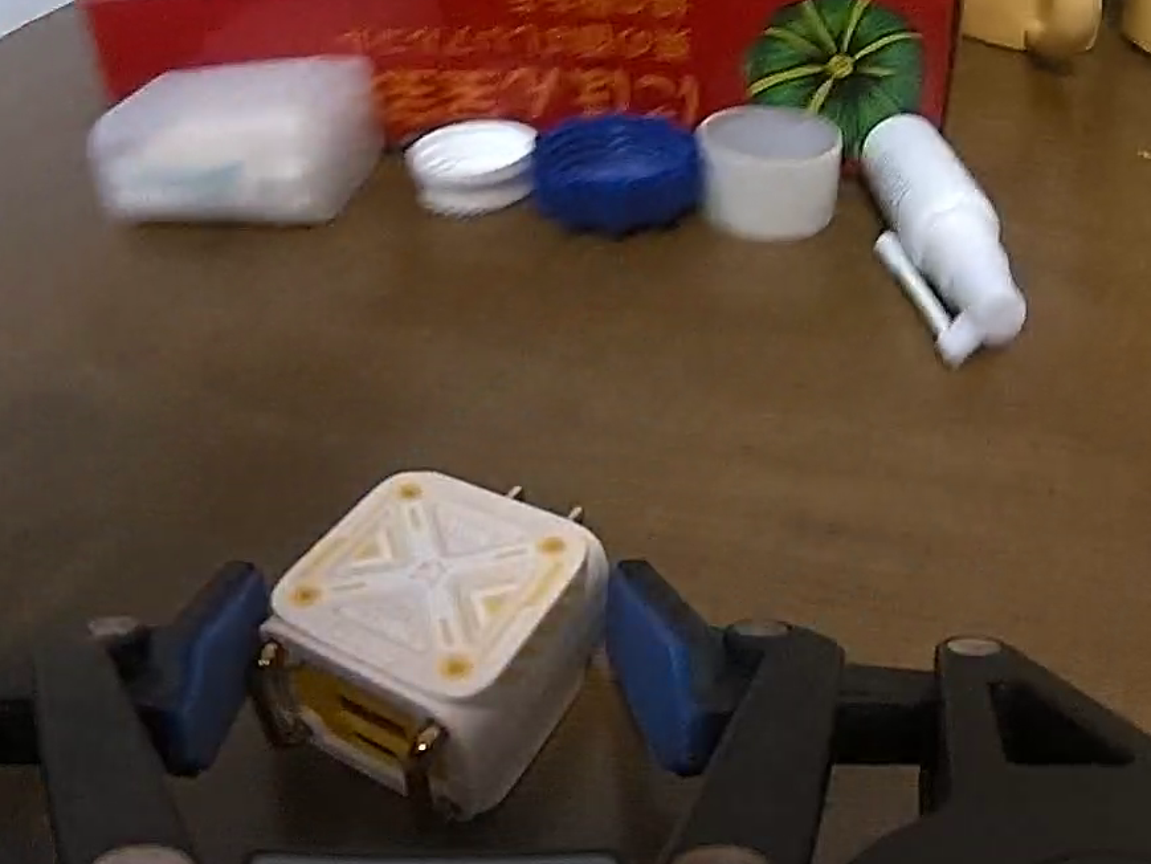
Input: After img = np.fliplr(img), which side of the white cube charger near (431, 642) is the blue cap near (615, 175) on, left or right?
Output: left
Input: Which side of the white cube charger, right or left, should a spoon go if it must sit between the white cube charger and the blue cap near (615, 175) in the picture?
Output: right
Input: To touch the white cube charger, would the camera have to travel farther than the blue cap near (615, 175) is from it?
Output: no
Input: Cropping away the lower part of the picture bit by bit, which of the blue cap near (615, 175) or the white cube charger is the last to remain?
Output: the blue cap
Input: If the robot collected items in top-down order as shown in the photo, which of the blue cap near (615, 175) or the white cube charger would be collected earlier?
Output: the blue cap
